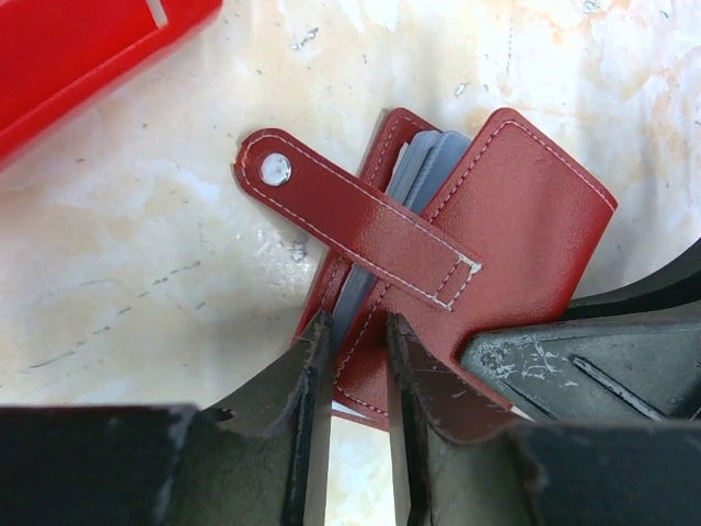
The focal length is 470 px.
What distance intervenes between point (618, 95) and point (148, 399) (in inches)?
9.18

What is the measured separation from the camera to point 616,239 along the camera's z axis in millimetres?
225

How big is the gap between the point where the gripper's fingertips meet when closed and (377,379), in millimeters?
18

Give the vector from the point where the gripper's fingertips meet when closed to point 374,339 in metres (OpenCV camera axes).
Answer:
(0.005, 0.004, -0.001)

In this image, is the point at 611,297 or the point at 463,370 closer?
the point at 463,370

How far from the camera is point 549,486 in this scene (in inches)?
1.51

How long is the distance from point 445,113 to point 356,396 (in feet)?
0.344

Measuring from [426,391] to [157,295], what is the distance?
0.082 meters

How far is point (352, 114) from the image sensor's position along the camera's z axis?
15.6cm

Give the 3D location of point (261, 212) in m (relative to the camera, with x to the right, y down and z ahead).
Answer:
(-0.027, -0.015, 0.144)

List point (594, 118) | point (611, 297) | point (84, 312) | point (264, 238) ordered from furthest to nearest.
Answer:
point (594, 118), point (611, 297), point (264, 238), point (84, 312)

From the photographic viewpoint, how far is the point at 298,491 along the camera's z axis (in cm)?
9.6

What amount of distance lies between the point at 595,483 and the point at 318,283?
0.124m

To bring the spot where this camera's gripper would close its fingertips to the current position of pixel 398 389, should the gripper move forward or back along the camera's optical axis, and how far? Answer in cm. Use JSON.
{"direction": "back", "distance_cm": 3.8}

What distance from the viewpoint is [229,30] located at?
13.6cm

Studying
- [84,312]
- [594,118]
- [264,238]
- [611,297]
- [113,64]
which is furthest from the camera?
[594,118]

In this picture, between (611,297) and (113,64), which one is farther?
(611,297)

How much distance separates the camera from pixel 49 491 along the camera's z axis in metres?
0.030

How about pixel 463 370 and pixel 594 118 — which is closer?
pixel 463 370

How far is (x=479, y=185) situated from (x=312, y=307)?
0.212ft

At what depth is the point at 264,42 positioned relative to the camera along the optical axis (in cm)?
14.1

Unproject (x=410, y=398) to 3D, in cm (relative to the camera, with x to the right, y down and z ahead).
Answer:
(1.2, 2.8, 9.9)

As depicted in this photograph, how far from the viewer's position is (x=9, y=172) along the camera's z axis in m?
0.115

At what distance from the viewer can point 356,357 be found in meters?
0.148

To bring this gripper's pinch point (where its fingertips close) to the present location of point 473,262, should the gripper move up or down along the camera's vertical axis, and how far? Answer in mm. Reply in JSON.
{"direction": "up", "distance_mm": 20}

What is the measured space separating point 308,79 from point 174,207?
57 millimetres

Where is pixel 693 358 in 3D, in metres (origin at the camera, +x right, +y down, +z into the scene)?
(0.110, 0.031, 0.148)
